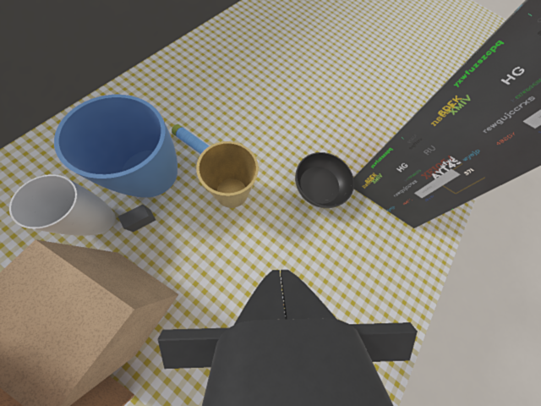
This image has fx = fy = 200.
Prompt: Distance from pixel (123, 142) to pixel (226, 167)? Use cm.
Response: 15.1

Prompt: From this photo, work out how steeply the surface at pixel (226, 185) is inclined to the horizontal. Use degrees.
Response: 1

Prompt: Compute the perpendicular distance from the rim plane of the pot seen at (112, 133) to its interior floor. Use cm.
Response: 9.0

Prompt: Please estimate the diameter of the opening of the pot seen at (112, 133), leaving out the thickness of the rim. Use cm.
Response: 10.0

